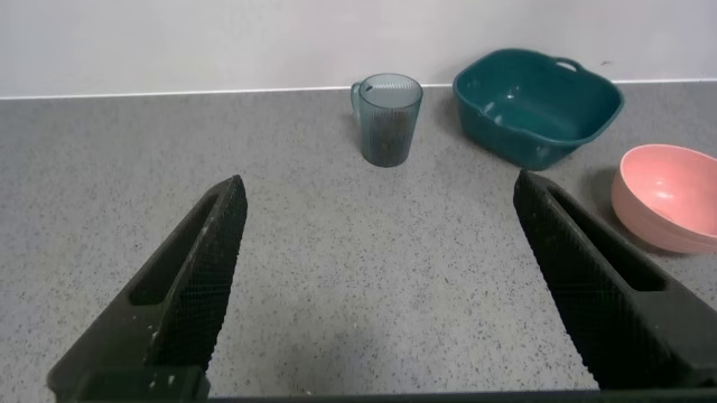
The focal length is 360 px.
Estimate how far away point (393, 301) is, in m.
0.394
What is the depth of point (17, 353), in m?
0.359
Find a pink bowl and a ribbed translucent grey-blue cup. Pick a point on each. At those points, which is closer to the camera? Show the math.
Pink bowl: pixel (666, 178), depth ≈ 46.2 cm
Ribbed translucent grey-blue cup: pixel (387, 95), depth ≈ 51.6 cm
Compare the depths: 46.2 < 51.6
Closer: pink bowl
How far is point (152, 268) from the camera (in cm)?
8.2
